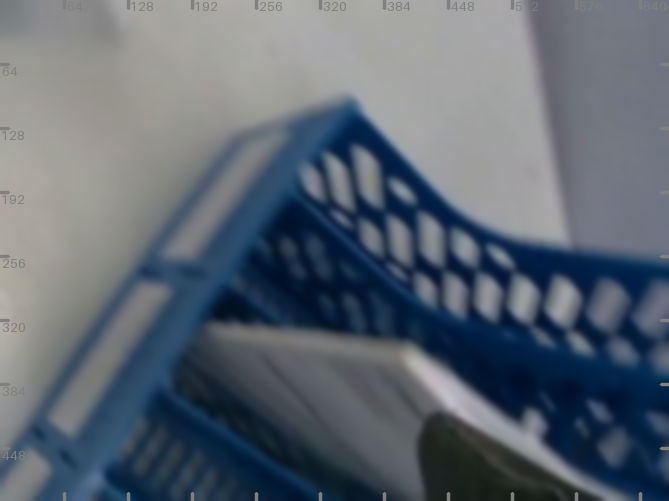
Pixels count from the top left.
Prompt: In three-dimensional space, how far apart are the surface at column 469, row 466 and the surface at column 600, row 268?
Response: 29.7 cm

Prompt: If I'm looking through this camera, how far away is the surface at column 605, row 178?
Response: 62.5 cm

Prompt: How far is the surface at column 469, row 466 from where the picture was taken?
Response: 11.8 cm

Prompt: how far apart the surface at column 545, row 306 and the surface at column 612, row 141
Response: 23.5 cm

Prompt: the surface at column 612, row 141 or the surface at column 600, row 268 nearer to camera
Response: The surface at column 600, row 268

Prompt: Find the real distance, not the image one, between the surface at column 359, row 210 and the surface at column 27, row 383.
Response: 20.3 cm

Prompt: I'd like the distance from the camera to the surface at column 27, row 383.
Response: 41.7 cm

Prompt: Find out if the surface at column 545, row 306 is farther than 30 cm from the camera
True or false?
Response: True

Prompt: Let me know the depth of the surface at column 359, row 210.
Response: 42.4 cm

